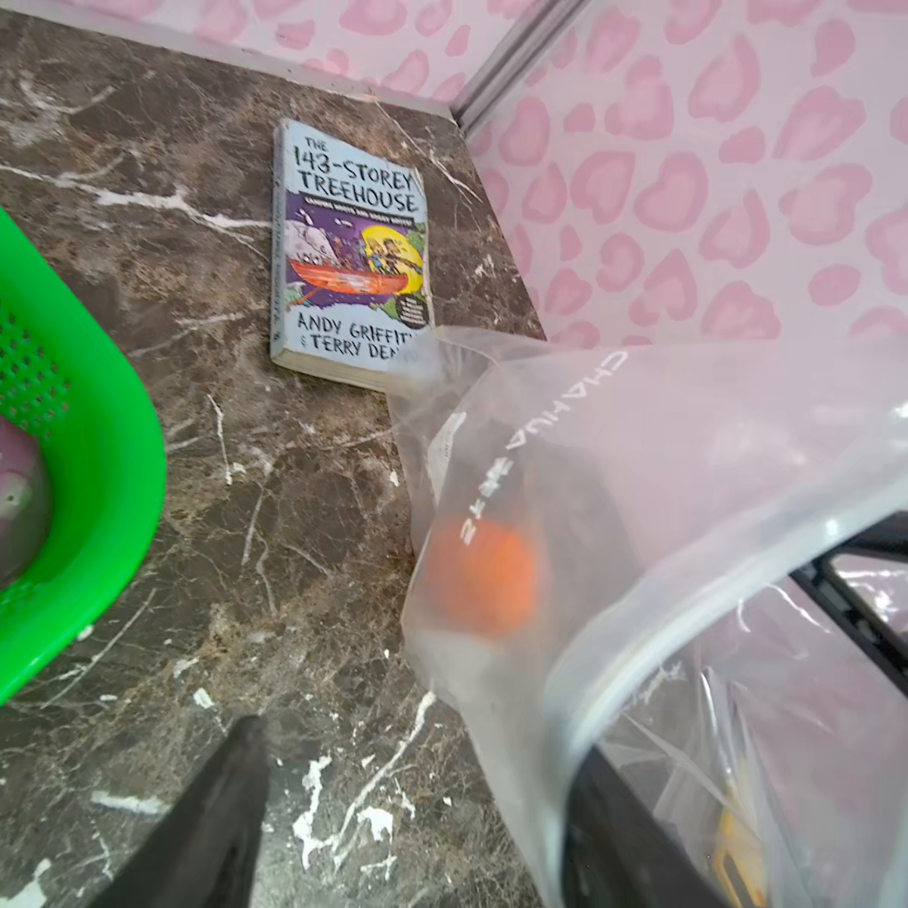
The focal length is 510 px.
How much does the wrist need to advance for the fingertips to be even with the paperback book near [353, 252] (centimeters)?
36.3 centimeters or so.
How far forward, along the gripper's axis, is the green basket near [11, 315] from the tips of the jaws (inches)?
Close to 5.5 inches.
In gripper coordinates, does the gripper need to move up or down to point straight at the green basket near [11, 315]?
In the gripper frame, pointing straight at the green basket near [11, 315] requires the gripper to move up.
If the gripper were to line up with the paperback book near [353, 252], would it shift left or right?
For the paperback book near [353, 252], it's left.
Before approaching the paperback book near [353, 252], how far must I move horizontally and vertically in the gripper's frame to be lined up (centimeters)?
To line the gripper up with the paperback book near [353, 252] in its own frame, it should move 3.4 centimeters to the left and 4.0 centimeters up.
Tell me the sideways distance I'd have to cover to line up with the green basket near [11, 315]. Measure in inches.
Roughly 5.9 inches to the left for the green basket near [11, 315].
